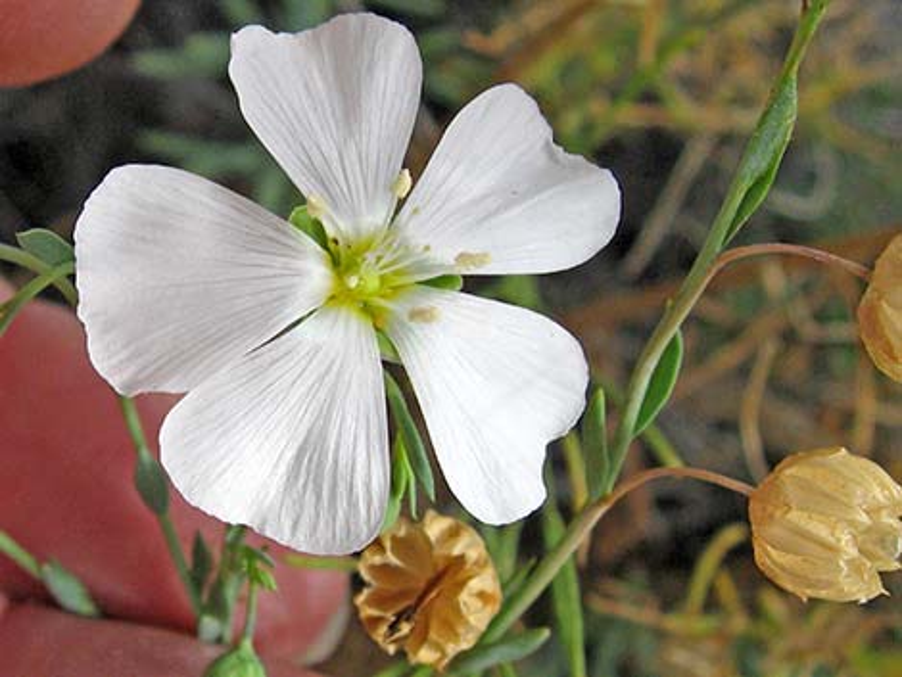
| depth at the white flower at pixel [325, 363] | 9.9 cm. |
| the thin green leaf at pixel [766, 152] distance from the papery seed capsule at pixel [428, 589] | 2.9 cm. |
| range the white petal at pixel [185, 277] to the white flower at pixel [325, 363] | 0.9 cm. |
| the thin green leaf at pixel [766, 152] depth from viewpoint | 9.6 cm. |
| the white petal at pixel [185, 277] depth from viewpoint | 9.4 cm. |
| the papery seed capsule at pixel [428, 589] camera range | 10.3 cm. |
